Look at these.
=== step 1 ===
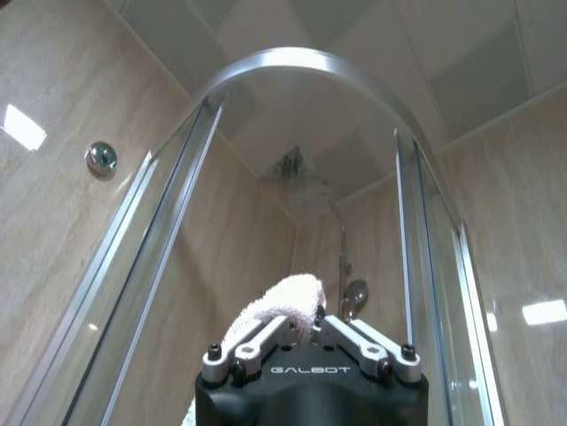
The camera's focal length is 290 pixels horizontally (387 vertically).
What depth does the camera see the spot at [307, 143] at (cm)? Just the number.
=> 136.7
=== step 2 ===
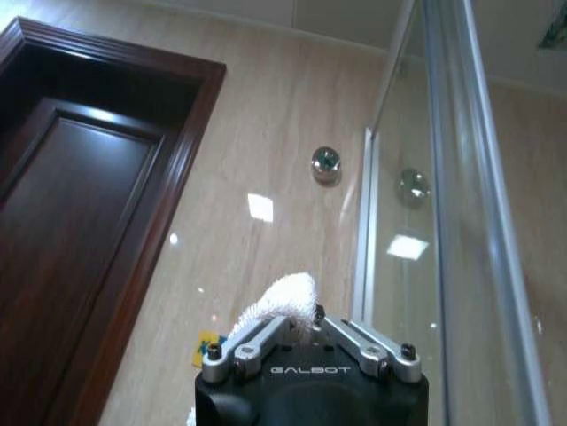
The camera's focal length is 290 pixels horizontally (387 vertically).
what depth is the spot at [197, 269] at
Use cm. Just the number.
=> 73.3
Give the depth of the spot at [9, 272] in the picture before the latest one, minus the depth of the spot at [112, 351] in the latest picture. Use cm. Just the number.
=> 11.5
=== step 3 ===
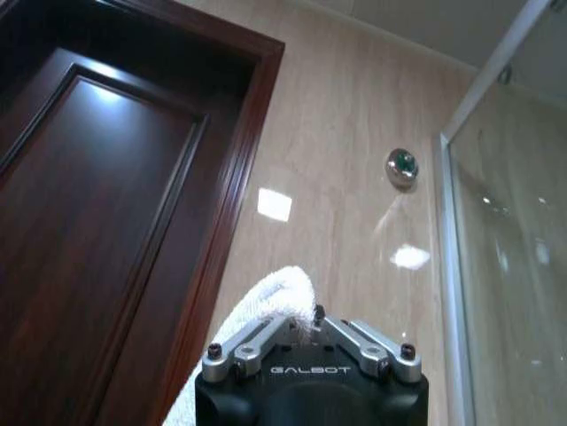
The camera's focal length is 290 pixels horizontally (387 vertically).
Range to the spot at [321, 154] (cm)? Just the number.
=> 78.0
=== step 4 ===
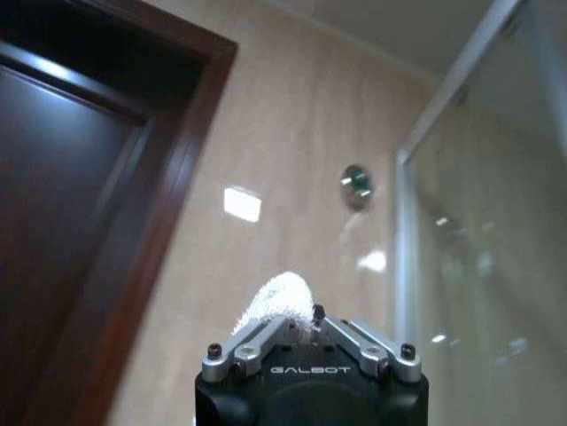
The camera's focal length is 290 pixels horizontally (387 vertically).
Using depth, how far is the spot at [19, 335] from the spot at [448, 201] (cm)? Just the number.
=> 90.8
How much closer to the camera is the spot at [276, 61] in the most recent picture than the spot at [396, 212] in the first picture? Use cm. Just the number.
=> 37.4
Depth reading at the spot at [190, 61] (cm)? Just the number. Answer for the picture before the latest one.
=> 92.2
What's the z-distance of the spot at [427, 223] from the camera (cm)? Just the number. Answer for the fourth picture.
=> 68.8
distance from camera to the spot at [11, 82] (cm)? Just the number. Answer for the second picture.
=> 101.1
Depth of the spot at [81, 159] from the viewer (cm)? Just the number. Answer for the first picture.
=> 94.2
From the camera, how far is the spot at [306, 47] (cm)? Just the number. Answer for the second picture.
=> 111.0
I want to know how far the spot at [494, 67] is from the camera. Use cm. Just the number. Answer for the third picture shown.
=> 68.6
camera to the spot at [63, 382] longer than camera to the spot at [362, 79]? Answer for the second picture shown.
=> no
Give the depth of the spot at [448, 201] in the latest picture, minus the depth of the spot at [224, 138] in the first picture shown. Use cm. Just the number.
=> -80.6
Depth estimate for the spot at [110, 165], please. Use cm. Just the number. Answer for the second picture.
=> 98.5
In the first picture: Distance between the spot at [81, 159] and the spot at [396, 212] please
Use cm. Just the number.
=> 120.6
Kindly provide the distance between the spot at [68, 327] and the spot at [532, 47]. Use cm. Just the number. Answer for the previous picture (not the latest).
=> 107.5
